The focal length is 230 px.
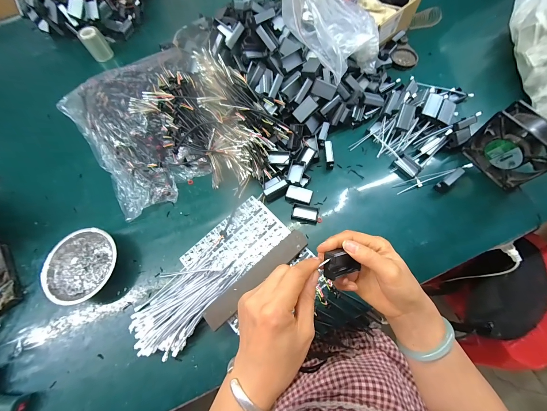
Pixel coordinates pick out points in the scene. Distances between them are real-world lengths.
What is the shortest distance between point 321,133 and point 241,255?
0.301m

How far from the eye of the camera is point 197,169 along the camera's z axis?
20.14 inches

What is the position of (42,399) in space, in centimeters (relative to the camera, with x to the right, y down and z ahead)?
(-37.0, 31.0, 36.9)

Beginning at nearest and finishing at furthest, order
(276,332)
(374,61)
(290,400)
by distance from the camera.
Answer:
(276,332) < (290,400) < (374,61)

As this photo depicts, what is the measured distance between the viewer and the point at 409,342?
0.940 ft

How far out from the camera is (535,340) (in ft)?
1.826

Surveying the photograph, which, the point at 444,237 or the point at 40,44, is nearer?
the point at 444,237

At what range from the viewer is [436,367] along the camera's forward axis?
0.278m

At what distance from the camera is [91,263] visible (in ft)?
1.450

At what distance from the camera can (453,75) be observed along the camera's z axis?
928 millimetres

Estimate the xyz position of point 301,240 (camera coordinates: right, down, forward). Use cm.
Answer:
(4.8, 6.0, 39.3)

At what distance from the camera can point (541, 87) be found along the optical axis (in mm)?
481

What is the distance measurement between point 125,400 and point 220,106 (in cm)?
52.7

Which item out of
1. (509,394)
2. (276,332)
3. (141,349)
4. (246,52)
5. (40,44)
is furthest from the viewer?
(509,394)

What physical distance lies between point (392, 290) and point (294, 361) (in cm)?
13.1

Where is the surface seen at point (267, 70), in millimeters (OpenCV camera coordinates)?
(-13, -272, 464)

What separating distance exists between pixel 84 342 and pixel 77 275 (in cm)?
11.8

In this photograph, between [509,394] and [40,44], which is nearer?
[40,44]

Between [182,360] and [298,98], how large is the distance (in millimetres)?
523

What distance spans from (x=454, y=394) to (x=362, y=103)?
1.664 feet

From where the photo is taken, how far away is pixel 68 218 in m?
0.481

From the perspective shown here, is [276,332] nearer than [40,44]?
Yes

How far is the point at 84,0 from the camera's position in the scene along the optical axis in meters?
0.592
